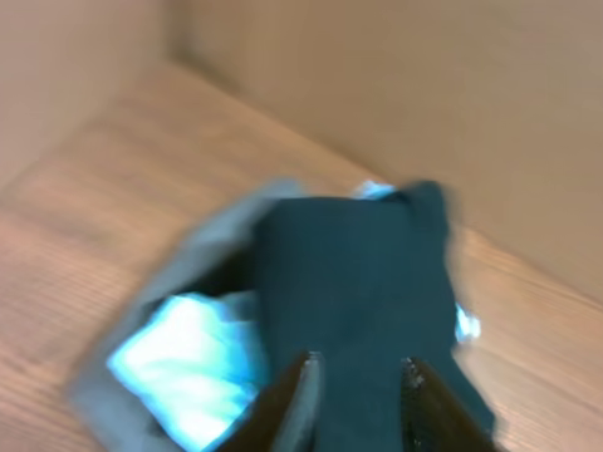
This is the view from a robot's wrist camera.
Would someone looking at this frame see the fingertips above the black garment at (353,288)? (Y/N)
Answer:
N.
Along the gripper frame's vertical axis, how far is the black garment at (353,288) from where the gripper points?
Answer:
Go 9.8 cm down.
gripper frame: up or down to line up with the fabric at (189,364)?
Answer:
The gripper should go down.
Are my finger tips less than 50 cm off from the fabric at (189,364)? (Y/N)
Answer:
Y
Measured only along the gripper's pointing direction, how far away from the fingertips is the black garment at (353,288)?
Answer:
17.6 cm from the fingertips.
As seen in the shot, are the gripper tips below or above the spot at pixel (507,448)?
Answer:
In the shot, the gripper tips are above the spot at pixel (507,448).
